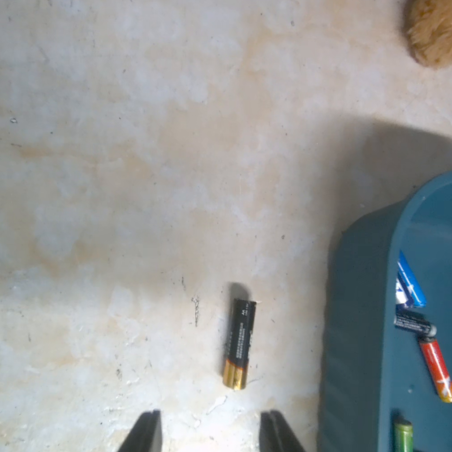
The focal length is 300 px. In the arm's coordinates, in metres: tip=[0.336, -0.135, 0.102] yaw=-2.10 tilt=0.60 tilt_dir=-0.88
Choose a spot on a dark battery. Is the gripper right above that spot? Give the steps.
Dark battery: at (236, 369)
Going straight down, the gripper lands at: (185, 359)
Gap right in the picture ~ 0.028 m
Gap up in the picture ~ -0.004 m
Picture right, in the arm's axes = (cos(yaw), sin(yaw)) = (cos(-2.10), sin(-2.10)) = (-0.505, -0.863)
Picture up, in the arm's axes = (-sin(yaw), cos(yaw)) = (0.863, -0.505)
Move = gap right * picture right + gap up * picture up = 0.028 * (-0.505, -0.863) + (-0.004) * (0.863, -0.505) = (-0.018, -0.022) m
New position = tip + move = (0.336, -0.135) + (-0.018, -0.022) = (0.318, -0.157) m
Length of the move = sqrt((-0.018)**2 + (-0.022)**2) = 0.028 m
Lined up (within 0.02 m)? 0.028 >= 0.02, so no
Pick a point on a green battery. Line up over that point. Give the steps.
Green battery: at (403, 430)
Going straight down, the gripper lands at: (185, 359)
Gap right in the picture ~ 0.145 m
Gap up in the picture ~ -0.051 m
Picture right, in the arm's axes = (cos(yaw), sin(yaw)) = (cos(-2.10), sin(-2.10)) = (-0.505, -0.863)
Picture up, in the arm's axes = (-sin(yaw), cos(yaw)) = (0.863, -0.505)
Move = gap right * picture right + gap up * picture up = 0.145 * (-0.505, -0.863) + (-0.051) * (0.863, -0.505) = (-0.117, -0.099) m
New position = tip + move = (0.336, -0.135) + (-0.117, -0.099) = (0.219, -0.234) m
Length of the move = sqrt((-0.117)**2 + (-0.099)**2) = 0.153 m
Lined up before the move (within 0.02 m)? 0.153 >= 0.02, so no
